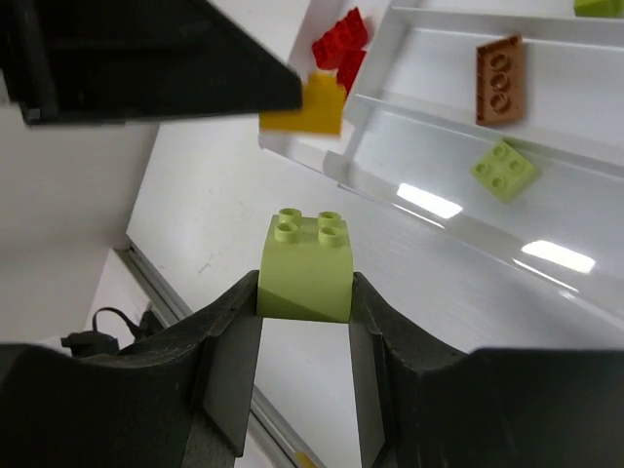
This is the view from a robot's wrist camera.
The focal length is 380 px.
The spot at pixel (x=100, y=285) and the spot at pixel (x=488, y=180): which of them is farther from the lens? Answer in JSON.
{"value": "spot at pixel (x=100, y=285)"}
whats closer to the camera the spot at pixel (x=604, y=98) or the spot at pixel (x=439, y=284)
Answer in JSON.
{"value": "spot at pixel (x=604, y=98)"}
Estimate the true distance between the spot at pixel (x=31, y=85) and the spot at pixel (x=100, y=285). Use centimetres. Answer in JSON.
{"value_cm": 71.6}
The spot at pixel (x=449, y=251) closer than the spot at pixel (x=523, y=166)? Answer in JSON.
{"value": false}
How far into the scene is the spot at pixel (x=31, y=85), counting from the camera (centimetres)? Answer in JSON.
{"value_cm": 11.7}
